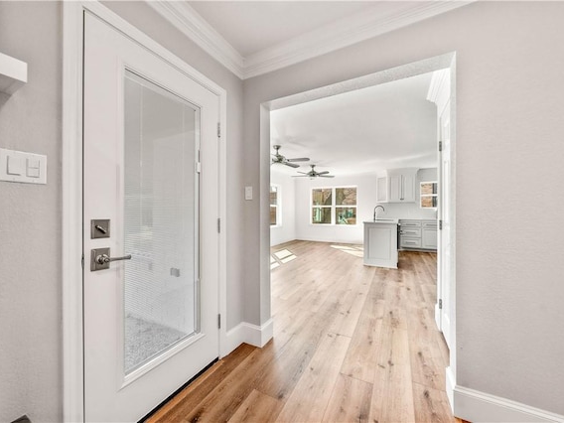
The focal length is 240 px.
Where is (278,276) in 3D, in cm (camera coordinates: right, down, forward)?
(-6, 121, 443)

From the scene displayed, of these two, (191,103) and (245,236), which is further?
(245,236)

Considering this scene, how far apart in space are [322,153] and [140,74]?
4.41 m

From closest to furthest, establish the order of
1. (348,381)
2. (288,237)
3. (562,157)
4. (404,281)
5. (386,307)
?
1. (562,157)
2. (348,381)
3. (386,307)
4. (404,281)
5. (288,237)

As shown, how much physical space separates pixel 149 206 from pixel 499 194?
78.7 inches

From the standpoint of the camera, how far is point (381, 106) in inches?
118

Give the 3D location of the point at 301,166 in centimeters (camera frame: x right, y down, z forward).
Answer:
(57, -131, 695)

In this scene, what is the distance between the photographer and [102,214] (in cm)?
120

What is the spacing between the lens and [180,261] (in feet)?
5.40

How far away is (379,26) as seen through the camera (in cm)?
159

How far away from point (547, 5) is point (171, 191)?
2.31 metres

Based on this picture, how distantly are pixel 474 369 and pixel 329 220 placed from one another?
7795mm

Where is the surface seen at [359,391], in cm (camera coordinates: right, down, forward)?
(52, 120, 158)

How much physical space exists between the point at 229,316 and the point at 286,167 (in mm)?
5719

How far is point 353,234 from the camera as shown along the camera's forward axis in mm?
8543

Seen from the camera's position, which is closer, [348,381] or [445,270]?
[348,381]

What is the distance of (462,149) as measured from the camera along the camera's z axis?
4.53 ft

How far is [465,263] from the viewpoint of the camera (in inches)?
54.3

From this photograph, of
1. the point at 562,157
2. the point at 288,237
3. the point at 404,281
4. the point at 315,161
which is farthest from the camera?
the point at 288,237

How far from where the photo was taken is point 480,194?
1.33m

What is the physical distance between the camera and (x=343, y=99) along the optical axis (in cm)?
280

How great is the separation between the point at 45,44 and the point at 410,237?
26.5ft

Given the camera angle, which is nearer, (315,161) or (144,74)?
(144,74)
